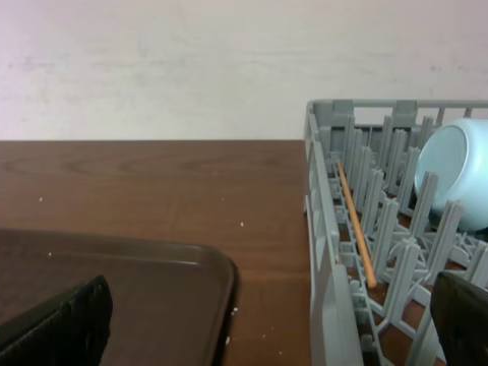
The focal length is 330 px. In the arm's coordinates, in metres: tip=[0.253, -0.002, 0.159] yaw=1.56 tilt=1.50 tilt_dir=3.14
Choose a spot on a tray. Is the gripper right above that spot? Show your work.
Tray: at (7, 267)
Spot straight below the gripper: below the image
Offset right in the image ≈ -0.272 m
Offset up in the image ≈ 0.184 m
Image right, in the arm's axes = (cos(yaw), sin(yaw)) = (cos(1.56), sin(1.56)) = (0.011, 1.000)
Image up, in the arm's axes = (-sin(yaw), cos(yaw)) = (-1.000, 0.011)
Move = offset right × image right + offset up × image up = -0.272 × (0.011, 1.000) + 0.184 × (-1.000, 0.011) = (-0.187, -0.270) m
New position = tip + move = (0.253, -0.002) + (-0.187, -0.270) = (0.066, -0.272) m
Distance to move = √((-0.187)² + (-0.270)²) = 0.328 m
Lined up (within 0.02 m)? 0.328 ≥ 0.02, so no
